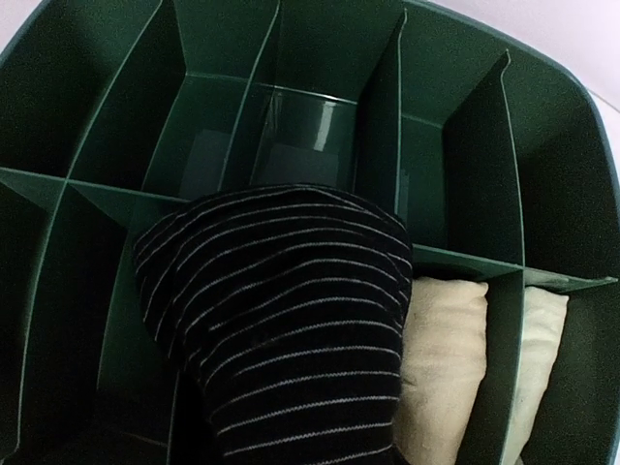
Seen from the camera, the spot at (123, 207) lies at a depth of 4.6 inches.
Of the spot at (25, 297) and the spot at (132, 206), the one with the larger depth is the spot at (25, 297).
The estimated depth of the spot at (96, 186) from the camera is 3.9 inches.
